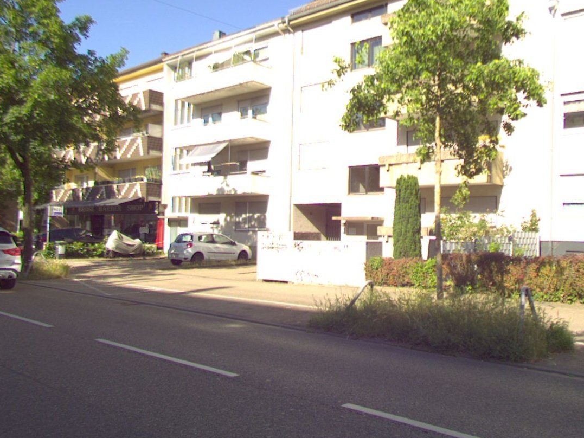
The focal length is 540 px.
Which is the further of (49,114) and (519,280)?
(49,114)

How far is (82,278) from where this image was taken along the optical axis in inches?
795

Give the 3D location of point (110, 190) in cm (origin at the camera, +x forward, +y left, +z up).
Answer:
(3601, 1164, 180)

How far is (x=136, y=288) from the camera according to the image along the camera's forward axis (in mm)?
16291

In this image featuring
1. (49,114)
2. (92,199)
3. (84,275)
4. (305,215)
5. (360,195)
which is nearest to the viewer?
(49,114)

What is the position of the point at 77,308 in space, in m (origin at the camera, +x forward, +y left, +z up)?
(11.99, 4.56, -1.86)

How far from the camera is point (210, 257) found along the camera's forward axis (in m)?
24.4

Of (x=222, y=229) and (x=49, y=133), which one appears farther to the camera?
(x=222, y=229)

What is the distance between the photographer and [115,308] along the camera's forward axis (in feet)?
39.6

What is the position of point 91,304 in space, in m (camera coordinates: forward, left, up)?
(12.98, 4.61, -1.93)

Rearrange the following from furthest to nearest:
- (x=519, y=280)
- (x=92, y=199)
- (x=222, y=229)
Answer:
1. (x=92, y=199)
2. (x=222, y=229)
3. (x=519, y=280)

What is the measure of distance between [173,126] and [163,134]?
84cm

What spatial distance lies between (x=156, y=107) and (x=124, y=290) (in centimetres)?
2005

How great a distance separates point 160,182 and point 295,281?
19.9 metres

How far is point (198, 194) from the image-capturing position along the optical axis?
29.6 meters

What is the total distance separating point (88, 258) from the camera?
30.7 m

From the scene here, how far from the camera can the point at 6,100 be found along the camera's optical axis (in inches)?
724

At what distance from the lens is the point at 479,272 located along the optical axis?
12124mm

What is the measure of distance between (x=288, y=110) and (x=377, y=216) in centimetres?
757

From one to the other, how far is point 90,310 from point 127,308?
80 centimetres

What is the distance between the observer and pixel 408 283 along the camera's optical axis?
13395 millimetres

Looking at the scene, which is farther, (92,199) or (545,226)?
(92,199)

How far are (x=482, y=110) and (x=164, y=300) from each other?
881 centimetres
